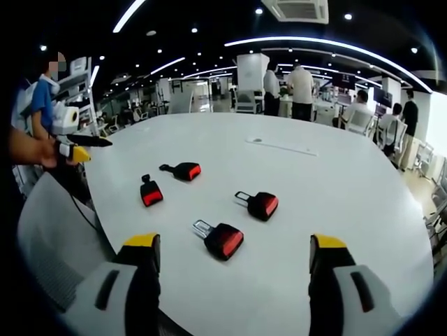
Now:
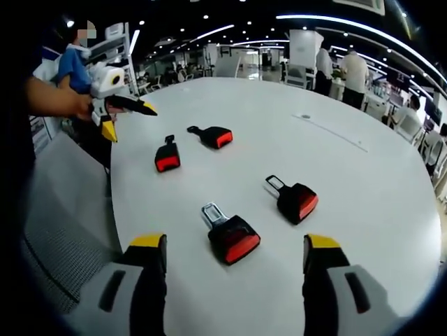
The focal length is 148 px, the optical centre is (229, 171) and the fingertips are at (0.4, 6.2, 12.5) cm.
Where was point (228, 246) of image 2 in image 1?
[222, 243]
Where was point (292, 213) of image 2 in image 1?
[260, 213]
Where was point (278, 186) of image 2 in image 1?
[245, 198]
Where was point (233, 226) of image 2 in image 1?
[222, 230]
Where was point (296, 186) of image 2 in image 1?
[259, 194]
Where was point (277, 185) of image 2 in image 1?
[244, 197]
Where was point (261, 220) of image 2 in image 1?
[239, 224]
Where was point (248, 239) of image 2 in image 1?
[235, 236]
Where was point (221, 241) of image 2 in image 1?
[215, 243]
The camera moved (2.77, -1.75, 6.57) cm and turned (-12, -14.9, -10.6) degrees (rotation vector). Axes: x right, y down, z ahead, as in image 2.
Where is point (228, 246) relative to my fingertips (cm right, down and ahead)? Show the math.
In image 1: (222, 243)
Lens distortion: small
Corrected for the turn = (222, 243) rotated by (12, 14.9, 10.6) degrees = (250, 209)
Disparity in y = 209 - 246 = -37 px
Pixels from centre = 209 - 171 = 38 px
Depth = (focal length · move down - pixels from centre · move ahead) / disparity = (148 · (-1.75) - 38 · 6.57) / (-37) = (-259 - 249.66) / (-37) = -508.66 / (-37) = 13.7 cm
Right of the camera ≈ 0.0 cm
Down from the camera ≈ 7.5 cm
Offset = (right, down, depth) - fingertips = (0.0, 7.5, 13.7) - (0.4, 6.2, 12.5) = (-0.4, 1.3, 1.2) cm
Between the fingers? maybe
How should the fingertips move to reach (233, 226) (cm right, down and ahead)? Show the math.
In image 1: (222, 230)
Lens distortion: small
Corrected for the turn = (222, 230) rotated by (12, 14.9, 10.6) degrees = (253, 198)
Disparity in y = 198 - 226 = -28 px
Pixels from centre = 198 - 171 = 27 px
Depth = (focal length · move down - pixels from centre · move ahead) / disparity = (148 · (-1.75) - 27 · 6.57) / (-28) = (-259 - 177.39) / (-28) = -436.39 / (-28) = 15.6 cm
Right of the camera ≈ 0.5 cm
Down from the camera ≈ 6.1 cm
Offset = (right, down, depth) - fingertips = (0.5, 6.1, 15.6) - (0.4, 6.2, 12.5) = (0.1, -0.1, 3.1) cm
Between the fingers? no
